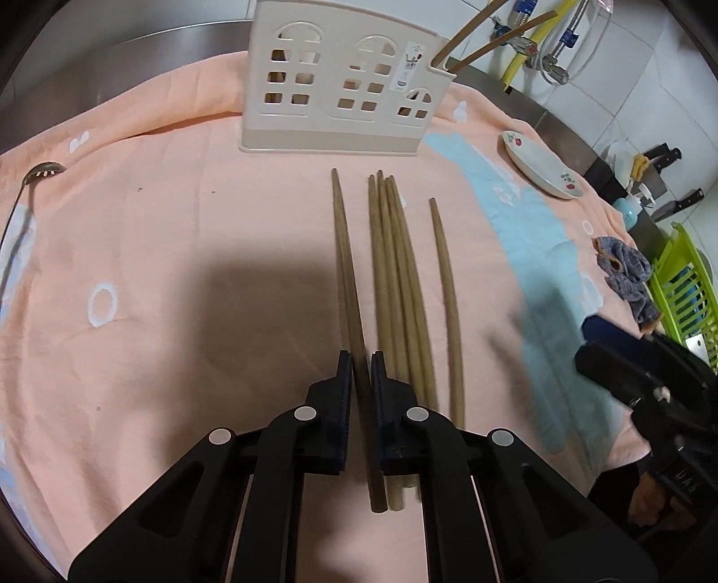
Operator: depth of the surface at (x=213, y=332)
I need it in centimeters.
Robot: About 12.5 centimeters
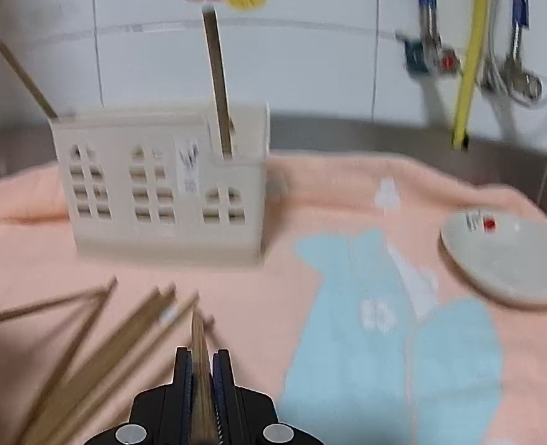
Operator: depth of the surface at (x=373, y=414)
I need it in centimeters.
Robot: About 22.0 centimeters
